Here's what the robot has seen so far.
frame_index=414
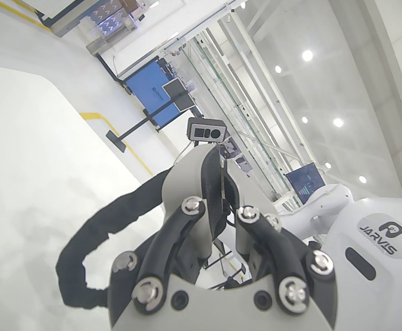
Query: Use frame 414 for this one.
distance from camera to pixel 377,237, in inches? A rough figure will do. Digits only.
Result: 12
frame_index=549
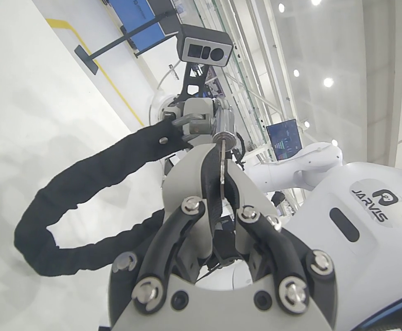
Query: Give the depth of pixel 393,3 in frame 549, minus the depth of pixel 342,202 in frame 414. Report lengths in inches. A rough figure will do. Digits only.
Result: 92
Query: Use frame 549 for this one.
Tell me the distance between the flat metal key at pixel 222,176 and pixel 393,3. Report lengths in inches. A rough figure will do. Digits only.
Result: 205
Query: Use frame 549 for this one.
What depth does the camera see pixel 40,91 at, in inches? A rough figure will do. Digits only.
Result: 15
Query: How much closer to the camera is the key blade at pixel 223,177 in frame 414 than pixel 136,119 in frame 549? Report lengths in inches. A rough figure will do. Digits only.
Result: 117
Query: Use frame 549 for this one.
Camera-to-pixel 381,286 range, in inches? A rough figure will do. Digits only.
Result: 10
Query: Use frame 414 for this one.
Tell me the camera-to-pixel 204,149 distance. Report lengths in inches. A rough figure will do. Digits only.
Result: 5
